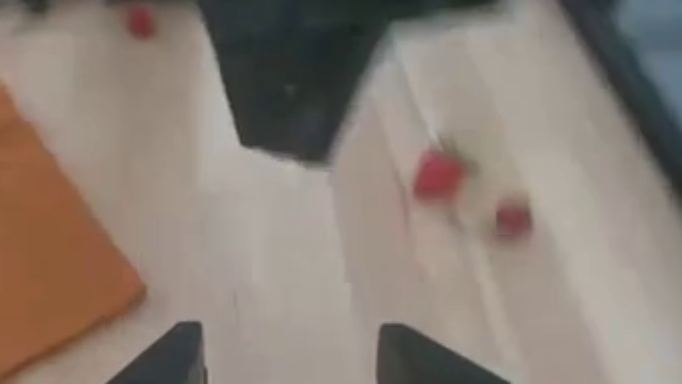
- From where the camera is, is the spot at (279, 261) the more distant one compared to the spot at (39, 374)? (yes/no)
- yes
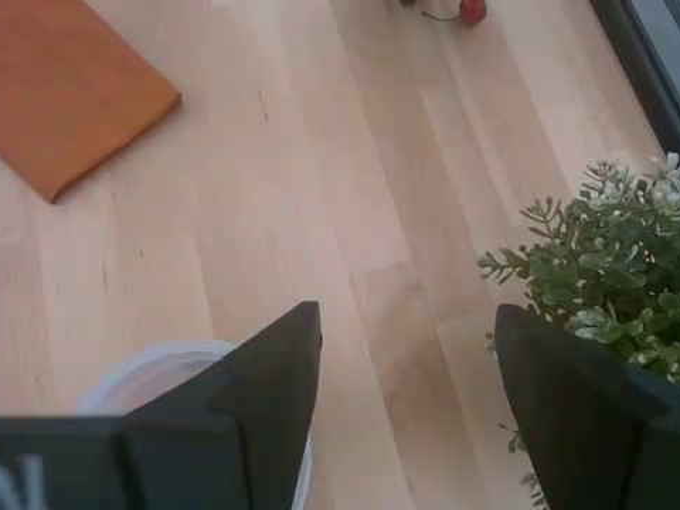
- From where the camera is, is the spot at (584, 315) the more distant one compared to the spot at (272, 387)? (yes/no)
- yes
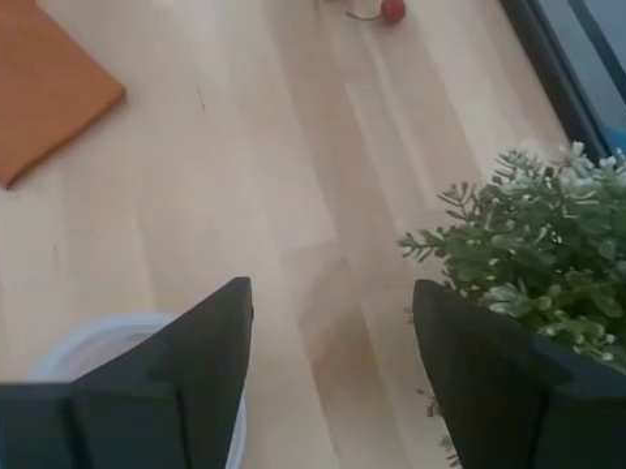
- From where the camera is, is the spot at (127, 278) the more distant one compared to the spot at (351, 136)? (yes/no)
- no
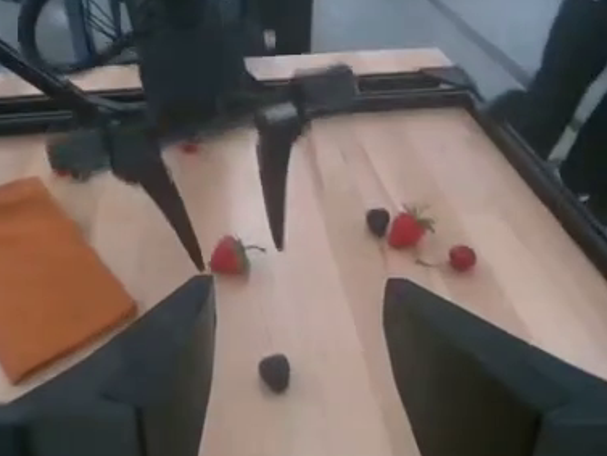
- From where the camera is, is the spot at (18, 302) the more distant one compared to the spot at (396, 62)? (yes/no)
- no
